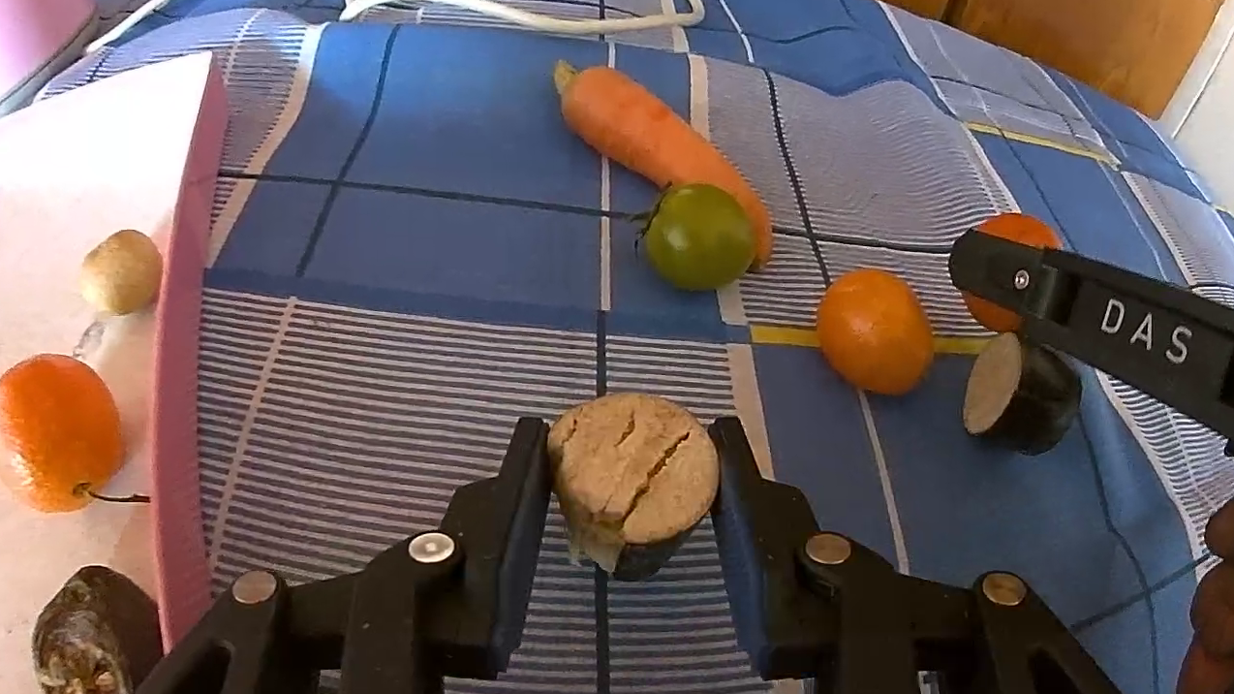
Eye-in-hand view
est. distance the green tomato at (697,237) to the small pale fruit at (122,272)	17.3 cm
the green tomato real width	3.4 cm
